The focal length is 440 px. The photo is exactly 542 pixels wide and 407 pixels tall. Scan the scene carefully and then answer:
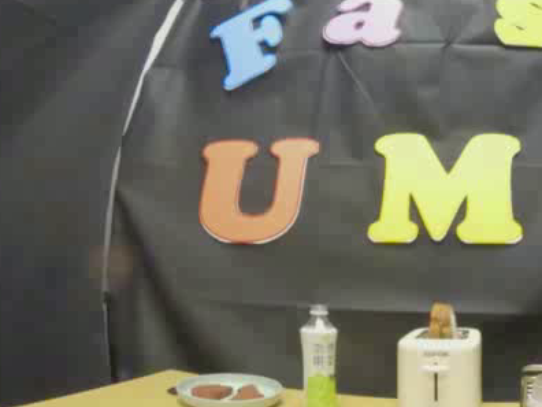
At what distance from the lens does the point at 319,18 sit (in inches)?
48.77

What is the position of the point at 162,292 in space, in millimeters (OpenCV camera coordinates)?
(-307, 247, 1140)

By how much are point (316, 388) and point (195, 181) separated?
739mm

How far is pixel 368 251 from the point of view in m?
0.943

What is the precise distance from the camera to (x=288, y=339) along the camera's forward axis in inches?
37.97

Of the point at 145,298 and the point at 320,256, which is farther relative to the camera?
the point at 145,298

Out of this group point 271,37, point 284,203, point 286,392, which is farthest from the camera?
point 271,37

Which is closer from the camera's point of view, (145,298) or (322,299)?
(322,299)

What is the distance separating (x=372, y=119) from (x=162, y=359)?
882 millimetres

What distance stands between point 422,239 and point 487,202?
0.561ft

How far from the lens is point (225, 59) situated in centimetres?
133.6

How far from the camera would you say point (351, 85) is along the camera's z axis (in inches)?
43.48

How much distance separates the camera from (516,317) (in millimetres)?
761

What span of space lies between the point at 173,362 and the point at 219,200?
48.7 centimetres

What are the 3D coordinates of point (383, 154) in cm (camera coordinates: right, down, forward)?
(25.7, -13.2, 100.3)

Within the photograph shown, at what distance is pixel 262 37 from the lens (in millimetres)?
1300

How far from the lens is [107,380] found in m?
1.142

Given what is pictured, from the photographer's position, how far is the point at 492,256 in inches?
32.31

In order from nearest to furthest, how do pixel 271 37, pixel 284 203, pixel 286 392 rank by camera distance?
pixel 286 392 → pixel 284 203 → pixel 271 37

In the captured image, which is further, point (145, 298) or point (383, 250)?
point (145, 298)

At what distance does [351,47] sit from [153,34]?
0.738 metres

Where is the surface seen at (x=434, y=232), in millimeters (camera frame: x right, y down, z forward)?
(348, 69, 893)

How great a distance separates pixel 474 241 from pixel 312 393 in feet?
1.620
